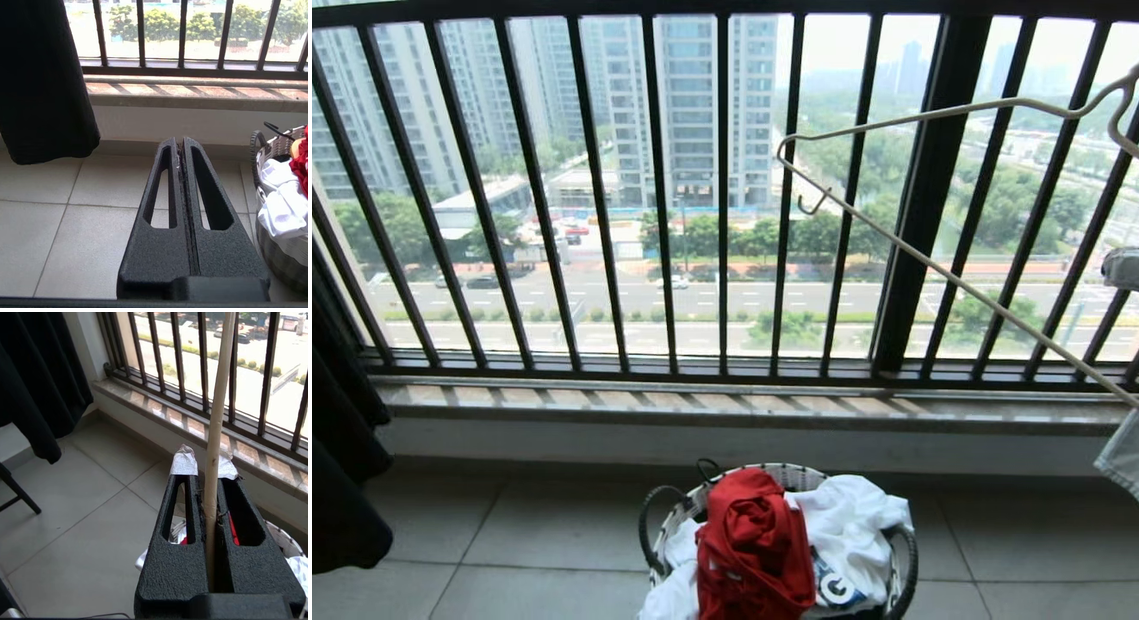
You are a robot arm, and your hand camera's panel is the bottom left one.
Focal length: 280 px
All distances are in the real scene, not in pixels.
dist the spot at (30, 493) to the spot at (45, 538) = 0.31 m
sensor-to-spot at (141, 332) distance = 1.23 m
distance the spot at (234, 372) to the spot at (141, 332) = 0.51 m
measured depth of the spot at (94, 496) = 1.34 m
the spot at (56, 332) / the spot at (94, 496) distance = 0.75 m
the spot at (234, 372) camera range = 0.93 m
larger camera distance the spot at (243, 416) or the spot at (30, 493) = the spot at (30, 493)
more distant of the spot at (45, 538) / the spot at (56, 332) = the spot at (45, 538)
